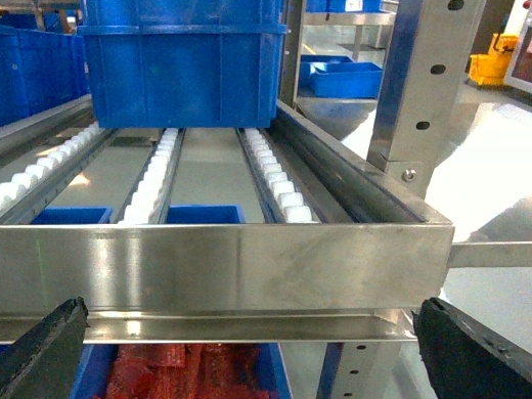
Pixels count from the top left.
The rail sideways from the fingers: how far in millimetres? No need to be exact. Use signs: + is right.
-30
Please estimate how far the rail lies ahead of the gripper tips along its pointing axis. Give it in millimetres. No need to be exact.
150
